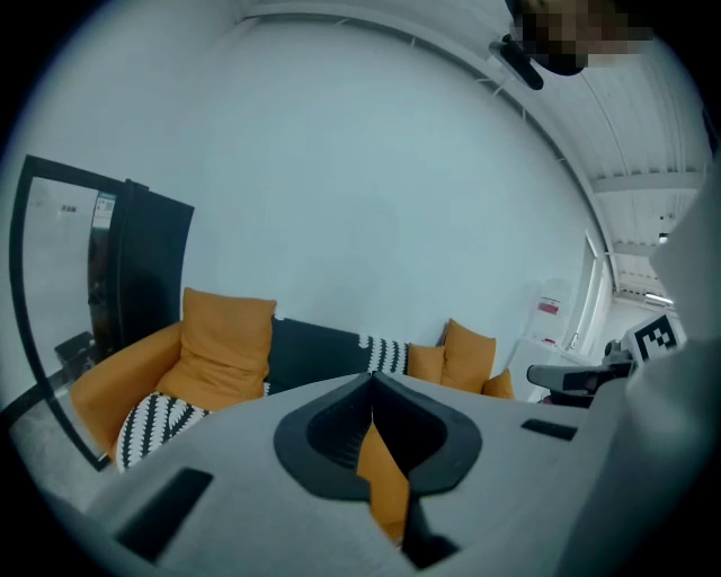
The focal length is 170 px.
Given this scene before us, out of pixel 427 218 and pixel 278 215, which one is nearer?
pixel 278 215

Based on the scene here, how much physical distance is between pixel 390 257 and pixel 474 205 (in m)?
0.587

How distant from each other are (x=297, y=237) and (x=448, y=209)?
0.737 meters

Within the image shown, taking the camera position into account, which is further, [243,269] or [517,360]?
[517,360]

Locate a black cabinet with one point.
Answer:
(135, 282)

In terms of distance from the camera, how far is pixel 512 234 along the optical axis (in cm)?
87.7

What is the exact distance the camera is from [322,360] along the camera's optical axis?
2.244 ft

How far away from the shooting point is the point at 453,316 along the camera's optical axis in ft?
2.868

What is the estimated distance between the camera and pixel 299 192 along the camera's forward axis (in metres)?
0.640

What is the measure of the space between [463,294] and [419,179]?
64.1cm

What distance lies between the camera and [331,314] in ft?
2.460

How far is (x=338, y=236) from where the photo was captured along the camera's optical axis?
0.701 m

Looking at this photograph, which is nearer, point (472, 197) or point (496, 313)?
point (472, 197)

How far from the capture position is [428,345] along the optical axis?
86.9 centimetres

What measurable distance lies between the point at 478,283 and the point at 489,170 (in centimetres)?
70.3

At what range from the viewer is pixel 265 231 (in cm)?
64.3

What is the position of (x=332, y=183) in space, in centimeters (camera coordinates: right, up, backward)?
(-13.8, 45.7, -65.7)

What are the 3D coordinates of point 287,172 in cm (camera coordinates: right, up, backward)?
(-33.2, 50.3, -61.5)
